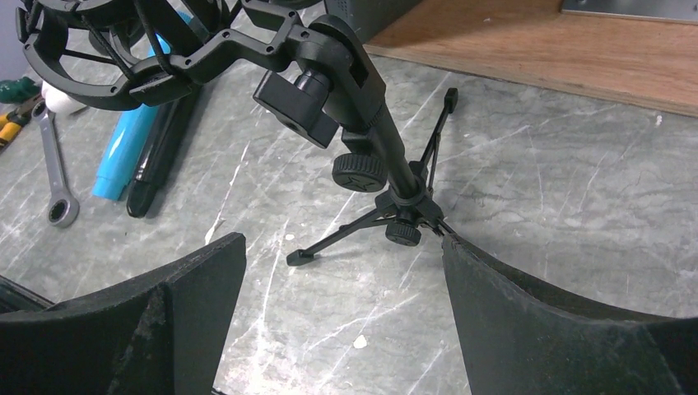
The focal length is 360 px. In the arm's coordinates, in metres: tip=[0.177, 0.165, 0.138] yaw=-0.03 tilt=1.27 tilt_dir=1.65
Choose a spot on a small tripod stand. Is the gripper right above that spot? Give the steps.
Small tripod stand: at (398, 213)
Going straight down, the gripper lands at: (408, 284)
Offset right in the picture ~ 0.009 m (measured parallel to the ground, though from here the point appears left of the landing spot)
Offset up in the picture ~ 0.034 m
Picture right, in the arm's axes = (cos(yaw), sin(yaw)) = (cos(-0.03), sin(-0.03)) = (1.000, -0.030)
Picture up, in the arm's axes = (-sin(yaw), cos(yaw)) = (0.030, 1.000)
Move = offset right * picture right + offset up * picture up = 0.009 * (1.000, -0.030) + 0.034 * (0.030, 1.000) = (0.010, 0.034) m
New position = tip + move = (0.177, 0.165) + (0.010, 0.034) = (0.187, 0.199) m
Length of the move = sqrt(0.010**2 + 0.034**2) = 0.035 m
Lined up (within 0.02 m)? 0.035 >= 0.02, so no
